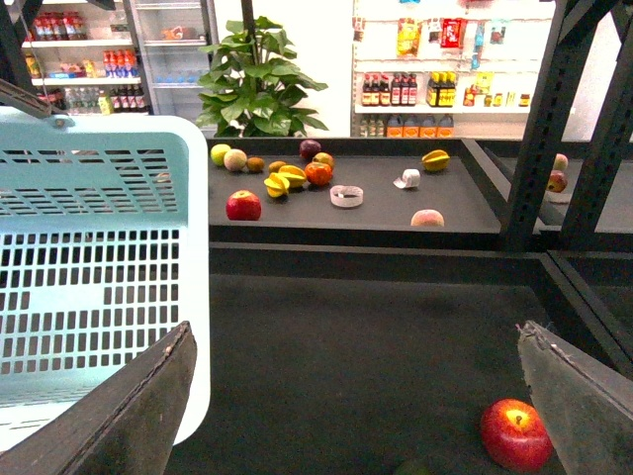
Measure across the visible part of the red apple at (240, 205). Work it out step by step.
Actual span ≈ 9.3 cm
Edges: (226, 205), (260, 205)
Apparent span = 260 - 226 = 34 px
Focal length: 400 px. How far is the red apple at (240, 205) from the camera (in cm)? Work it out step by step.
Depth = focal length · actual span / apparent span = 400 · 9.3 / 34 = 109.4 cm
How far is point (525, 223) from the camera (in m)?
0.794
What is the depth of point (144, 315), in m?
0.471
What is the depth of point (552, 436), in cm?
8.7
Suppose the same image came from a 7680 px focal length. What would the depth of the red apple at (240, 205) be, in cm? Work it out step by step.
Depth = focal length · actual span / apparent span = 7680 · 9.3 / 34 = 2100.7 cm
